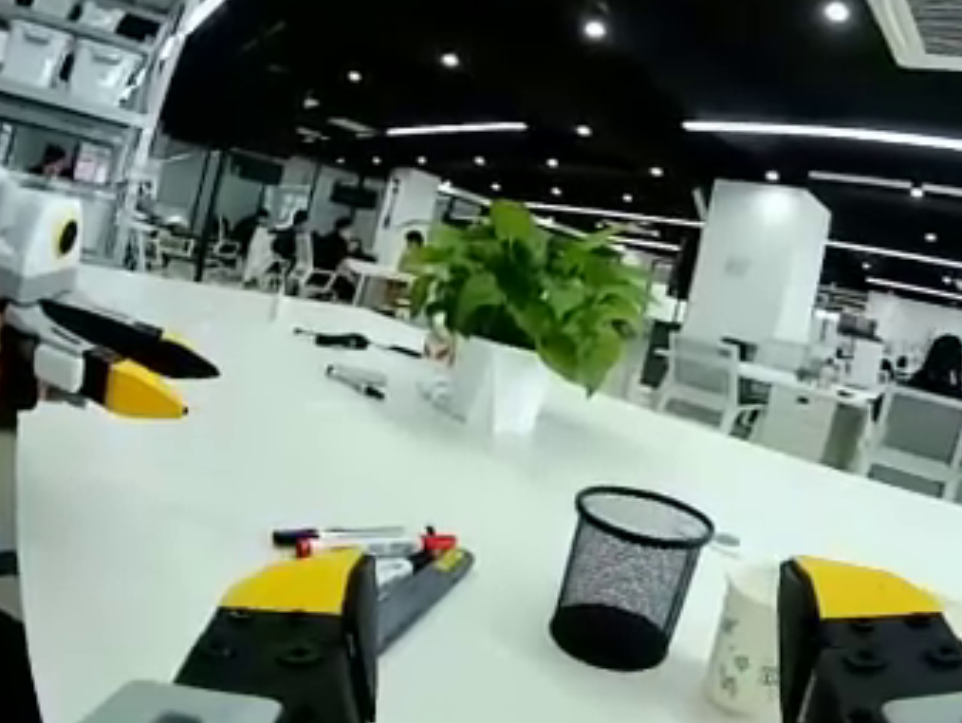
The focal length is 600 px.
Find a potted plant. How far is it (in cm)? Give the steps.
Location: (522, 294)
Endpoints: (455, 343), (625, 262)
Size in pixels = √((625 - 455)² + (343 - 262)²) = 188 px
True size ≈ 27.2 cm
Depth = focal length × true size / size in pixels = 600 × 27.2 / 188 = 86.8 cm
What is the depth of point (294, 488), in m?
0.47
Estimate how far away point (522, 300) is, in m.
0.80
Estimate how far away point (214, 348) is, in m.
0.86
